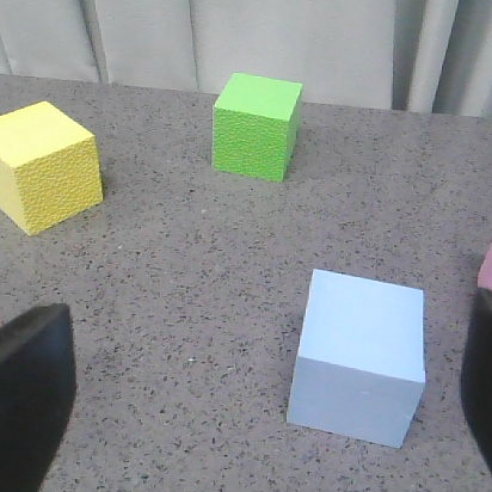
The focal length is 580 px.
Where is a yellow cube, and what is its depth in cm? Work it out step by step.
Position in the image: (37, 161)
Edges: (21, 108), (59, 221)
Span in pixels = √((59 − 21)² + (221 − 108)²) = 119 px
True span ≈ 8.6 cm
Depth = focal length × true span ÷ span in pixels = 580 × 8.6 ÷ 119 = 41.9 cm
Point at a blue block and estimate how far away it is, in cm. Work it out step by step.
Position in the image: (358, 368)
Edges: (347, 434), (377, 282)
Span in pixels = √((377 − 347)² + (434 − 282)²) = 155 px
True span ≈ 8.1 cm
Depth = focal length × true span ÷ span in pixels = 580 × 8.1 ÷ 155 = 30.3 cm
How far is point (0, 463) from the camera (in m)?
0.076
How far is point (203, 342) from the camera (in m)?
0.355
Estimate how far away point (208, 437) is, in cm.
30.8
